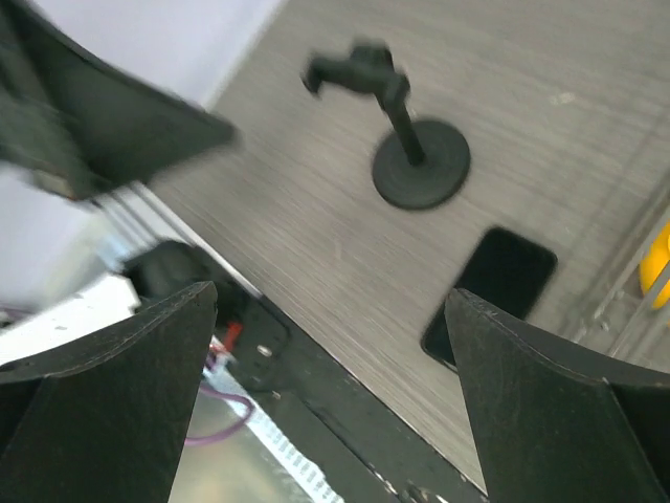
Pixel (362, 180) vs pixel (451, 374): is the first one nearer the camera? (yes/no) No.
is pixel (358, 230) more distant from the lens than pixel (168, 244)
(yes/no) Yes.
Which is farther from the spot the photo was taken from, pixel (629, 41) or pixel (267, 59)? Between pixel (629, 41) and pixel (267, 59), the greater distance from the camera belongs to pixel (267, 59).
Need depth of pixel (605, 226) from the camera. Pixel (605, 226) sits 15.4 in from the camera.
